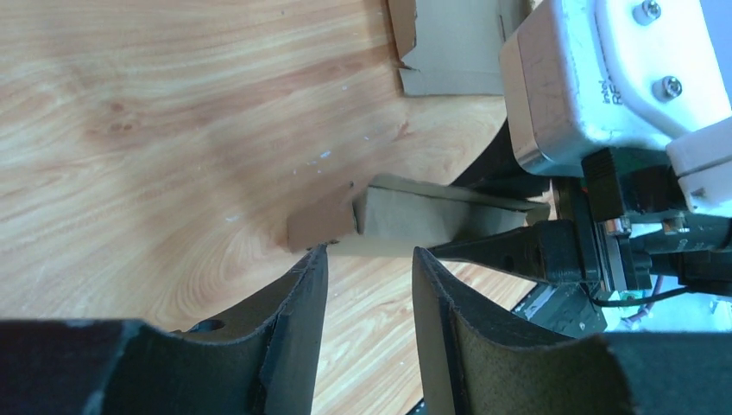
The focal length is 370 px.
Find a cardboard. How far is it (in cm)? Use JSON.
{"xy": [389, 215], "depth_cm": 18.7}
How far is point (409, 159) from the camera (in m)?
0.31
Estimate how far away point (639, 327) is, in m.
0.50
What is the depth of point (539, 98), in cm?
13.6
